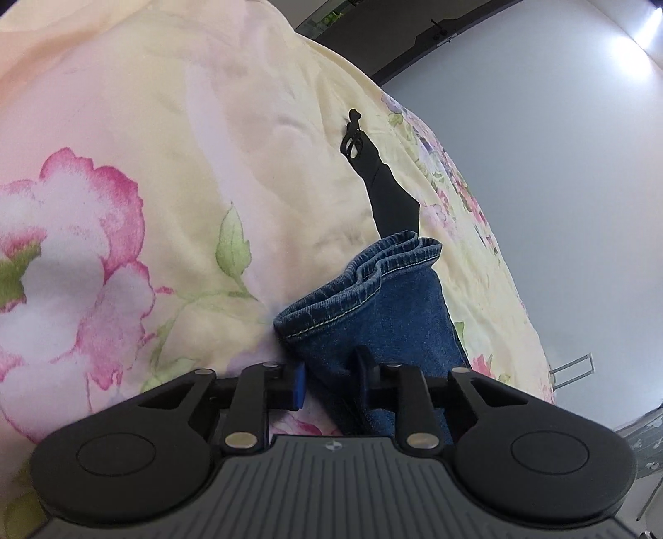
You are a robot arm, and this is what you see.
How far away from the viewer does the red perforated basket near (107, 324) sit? This image doesn't seem to have a red perforated basket in it.
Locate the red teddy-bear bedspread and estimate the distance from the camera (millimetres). I can't spot any red teddy-bear bedspread.
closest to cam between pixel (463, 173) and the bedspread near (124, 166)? The bedspread near (124, 166).
